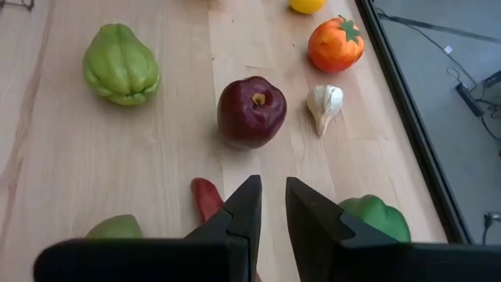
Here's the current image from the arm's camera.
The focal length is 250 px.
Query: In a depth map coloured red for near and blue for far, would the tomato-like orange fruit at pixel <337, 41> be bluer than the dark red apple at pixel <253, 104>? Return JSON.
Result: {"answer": "yes"}
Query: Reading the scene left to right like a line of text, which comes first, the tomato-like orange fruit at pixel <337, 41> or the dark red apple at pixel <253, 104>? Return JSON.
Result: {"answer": "the dark red apple"}
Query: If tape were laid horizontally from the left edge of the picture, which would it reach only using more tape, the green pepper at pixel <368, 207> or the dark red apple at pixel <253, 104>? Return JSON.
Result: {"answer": "the green pepper"}
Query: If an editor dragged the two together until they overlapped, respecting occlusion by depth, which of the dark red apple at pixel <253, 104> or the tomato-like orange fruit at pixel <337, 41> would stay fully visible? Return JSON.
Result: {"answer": "the dark red apple"}
